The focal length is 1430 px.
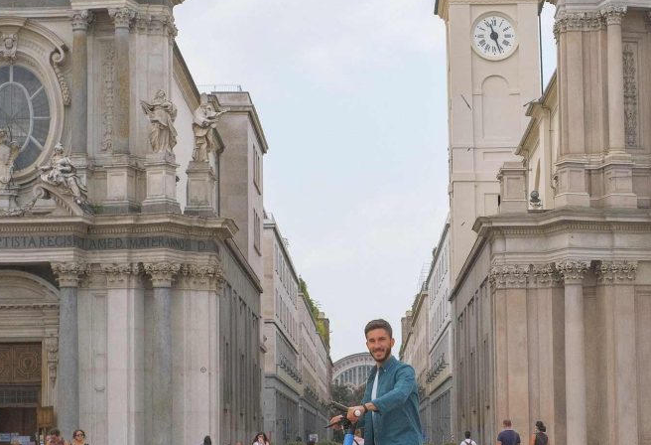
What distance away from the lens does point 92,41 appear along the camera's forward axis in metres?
47.9

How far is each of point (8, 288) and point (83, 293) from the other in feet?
9.52

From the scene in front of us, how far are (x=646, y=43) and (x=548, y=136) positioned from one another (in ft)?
30.4

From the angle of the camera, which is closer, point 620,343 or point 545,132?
point 620,343

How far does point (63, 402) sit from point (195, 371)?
4467 mm

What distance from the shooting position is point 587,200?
47235 millimetres

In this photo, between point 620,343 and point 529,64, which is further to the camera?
point 529,64

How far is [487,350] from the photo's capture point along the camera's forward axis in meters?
56.2

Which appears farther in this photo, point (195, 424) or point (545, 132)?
point (545, 132)

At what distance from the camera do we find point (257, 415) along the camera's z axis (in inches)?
2712

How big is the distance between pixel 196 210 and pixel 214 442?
25.6 ft

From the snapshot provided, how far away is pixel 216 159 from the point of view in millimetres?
69635

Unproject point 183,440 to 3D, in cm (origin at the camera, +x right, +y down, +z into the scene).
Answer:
(-465, 711, 4658)

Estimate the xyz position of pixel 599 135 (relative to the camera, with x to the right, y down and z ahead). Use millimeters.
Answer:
(9220, -2923, 47692)

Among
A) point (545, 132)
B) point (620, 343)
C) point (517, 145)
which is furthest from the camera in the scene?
point (517, 145)

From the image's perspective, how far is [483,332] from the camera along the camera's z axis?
58118 millimetres

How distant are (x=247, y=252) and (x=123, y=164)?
24.7 meters

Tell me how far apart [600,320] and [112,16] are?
62.3ft

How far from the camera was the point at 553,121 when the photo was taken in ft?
182

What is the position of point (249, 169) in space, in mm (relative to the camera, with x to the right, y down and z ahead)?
(-3828, -2677, 72438)

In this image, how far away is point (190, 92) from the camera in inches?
2393

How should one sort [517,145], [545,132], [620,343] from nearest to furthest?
[620,343], [545,132], [517,145]

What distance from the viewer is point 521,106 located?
72732 mm
